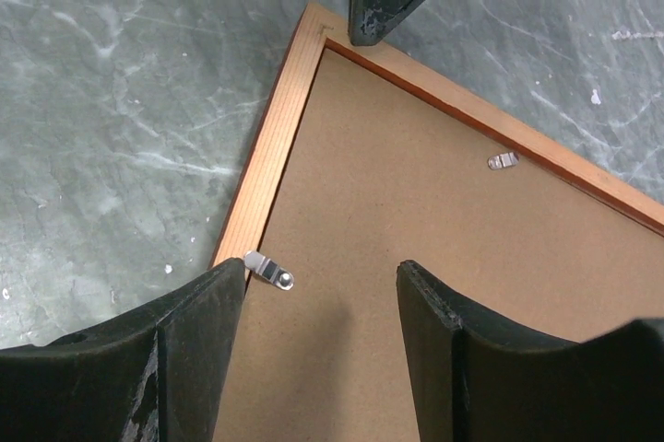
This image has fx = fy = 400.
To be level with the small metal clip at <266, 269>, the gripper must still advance 0.006 m.
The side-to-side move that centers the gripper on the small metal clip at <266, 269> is 0.022 m to the left.
